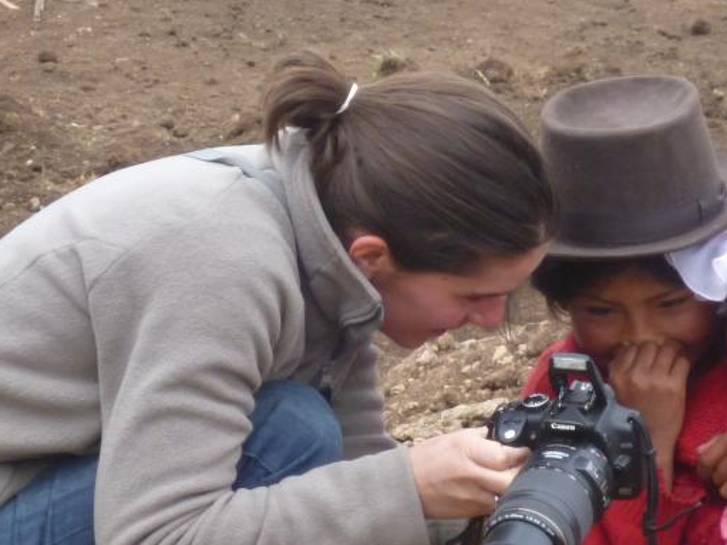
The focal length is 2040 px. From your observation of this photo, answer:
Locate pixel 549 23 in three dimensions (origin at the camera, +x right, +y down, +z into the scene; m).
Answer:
(0.78, -1.05, 8.59)

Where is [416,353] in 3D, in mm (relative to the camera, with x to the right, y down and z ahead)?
(142, 219, 5493)

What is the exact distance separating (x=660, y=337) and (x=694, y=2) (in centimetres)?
628

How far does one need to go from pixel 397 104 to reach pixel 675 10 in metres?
6.36

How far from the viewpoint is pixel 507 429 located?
254 cm

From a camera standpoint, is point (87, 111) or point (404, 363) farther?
point (87, 111)

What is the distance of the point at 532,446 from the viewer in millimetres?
2511

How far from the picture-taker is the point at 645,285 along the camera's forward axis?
2757 millimetres

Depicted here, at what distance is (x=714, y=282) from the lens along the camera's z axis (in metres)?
2.68

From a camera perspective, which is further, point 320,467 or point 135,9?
point 135,9

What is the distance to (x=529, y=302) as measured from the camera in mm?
5850

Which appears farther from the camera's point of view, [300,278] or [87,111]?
[87,111]

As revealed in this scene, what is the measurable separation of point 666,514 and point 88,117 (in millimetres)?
5019

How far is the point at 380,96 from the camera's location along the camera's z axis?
102 inches

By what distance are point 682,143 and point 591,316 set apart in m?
0.28

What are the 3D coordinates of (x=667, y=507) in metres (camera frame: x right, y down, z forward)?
(0.42, 0.32, 2.79)

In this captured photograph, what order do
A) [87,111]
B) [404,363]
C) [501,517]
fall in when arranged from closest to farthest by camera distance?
[501,517] < [404,363] < [87,111]

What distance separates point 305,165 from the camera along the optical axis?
2577mm

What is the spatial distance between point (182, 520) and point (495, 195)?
21.6 inches

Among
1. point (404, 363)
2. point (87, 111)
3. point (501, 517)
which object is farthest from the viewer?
point (87, 111)

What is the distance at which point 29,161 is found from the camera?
7058 millimetres

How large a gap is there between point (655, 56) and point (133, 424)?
598 cm

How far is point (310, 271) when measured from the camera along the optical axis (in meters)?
2.56
